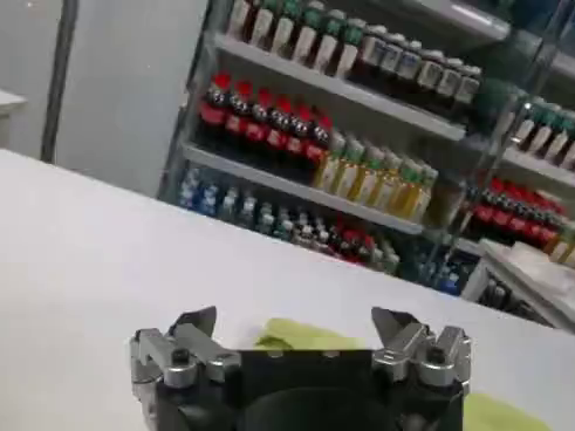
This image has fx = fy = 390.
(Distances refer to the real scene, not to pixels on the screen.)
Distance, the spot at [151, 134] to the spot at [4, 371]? 5.5 ft or so.
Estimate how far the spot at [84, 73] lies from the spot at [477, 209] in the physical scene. I get 5.6 ft.
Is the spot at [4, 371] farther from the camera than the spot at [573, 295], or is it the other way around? I'd go with the spot at [573, 295].
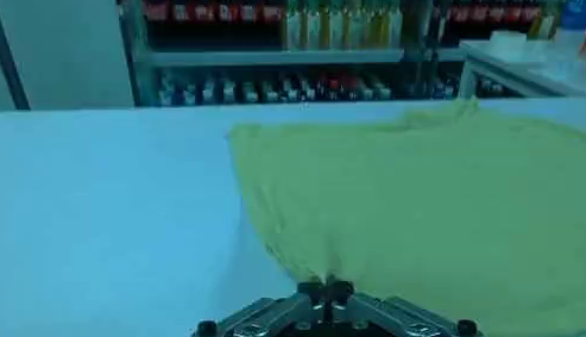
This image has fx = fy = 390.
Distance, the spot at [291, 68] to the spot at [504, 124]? 3.6 ft or so.
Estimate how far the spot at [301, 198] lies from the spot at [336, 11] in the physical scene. I get 3.6 ft.
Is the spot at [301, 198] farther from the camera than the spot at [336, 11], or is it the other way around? I'd go with the spot at [336, 11].
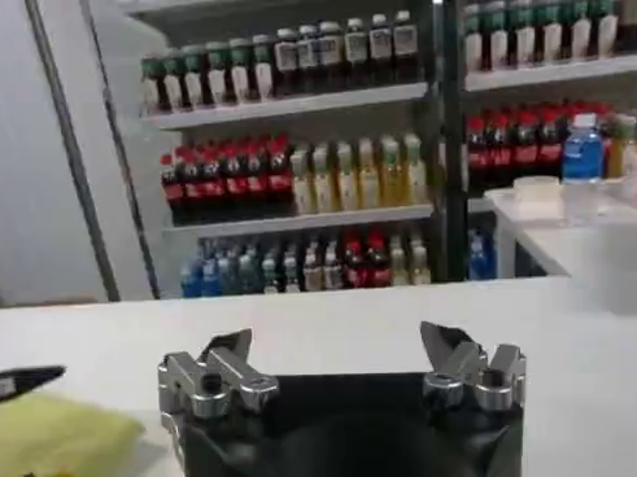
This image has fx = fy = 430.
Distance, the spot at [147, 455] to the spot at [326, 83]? 3.8 ft or so.
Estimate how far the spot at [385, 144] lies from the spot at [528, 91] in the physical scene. I get 1.8 ft.
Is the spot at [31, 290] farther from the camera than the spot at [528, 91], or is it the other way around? I'd go with the spot at [31, 290].
